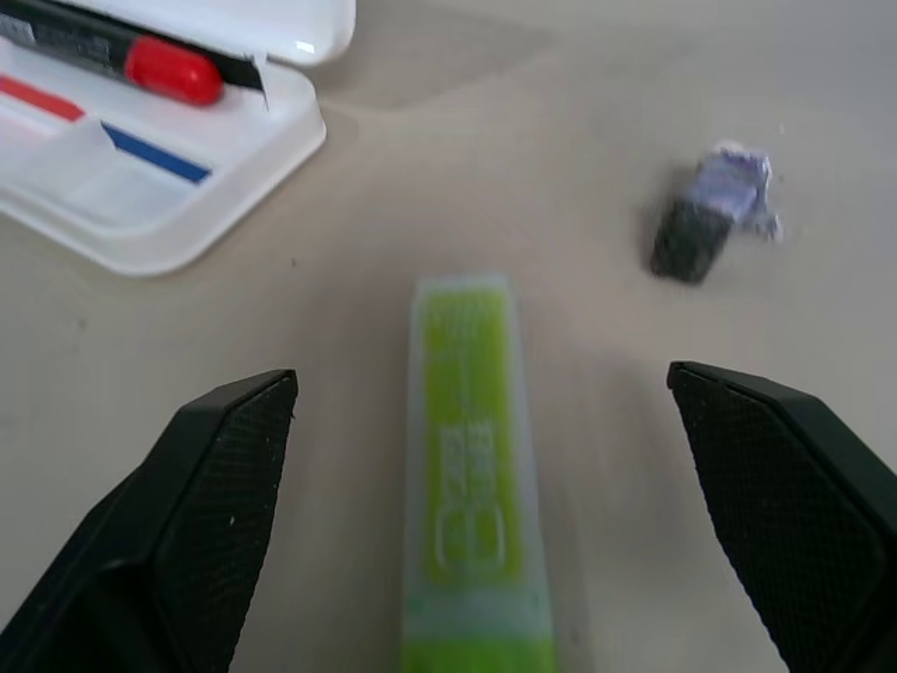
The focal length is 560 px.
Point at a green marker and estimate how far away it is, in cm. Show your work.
Location: (471, 468)
Endpoints: (405, 473), (536, 473)
Size in the image = 536 − 405 = 131 px
True size ≈ 2.3 cm
Distance = focal length × true size / size in the image = 560 × 2.3 / 131 = 9.8 cm
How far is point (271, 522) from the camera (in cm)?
8.4
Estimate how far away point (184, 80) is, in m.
0.178
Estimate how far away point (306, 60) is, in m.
0.178
